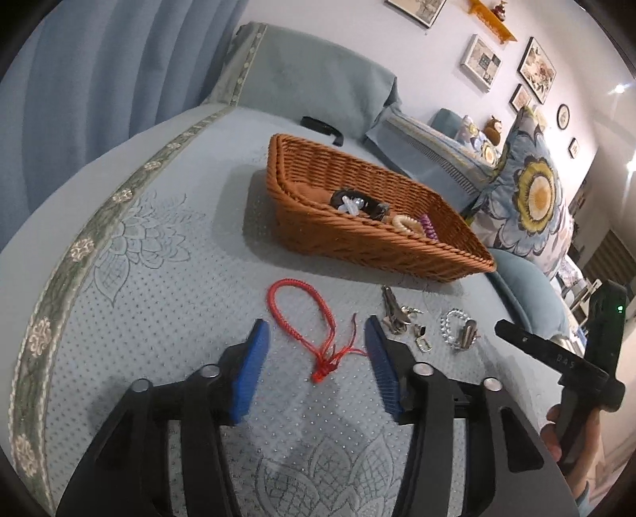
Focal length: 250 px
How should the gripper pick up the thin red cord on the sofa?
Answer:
Pinch the cord gently at its knot and lift it straight up.
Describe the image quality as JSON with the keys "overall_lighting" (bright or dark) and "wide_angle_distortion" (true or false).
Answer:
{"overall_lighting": "bright", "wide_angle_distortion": true}
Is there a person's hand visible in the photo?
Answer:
Yes, at the right edge.
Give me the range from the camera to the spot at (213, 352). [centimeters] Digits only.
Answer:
12.7
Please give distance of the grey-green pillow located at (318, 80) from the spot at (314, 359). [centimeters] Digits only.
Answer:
113.7
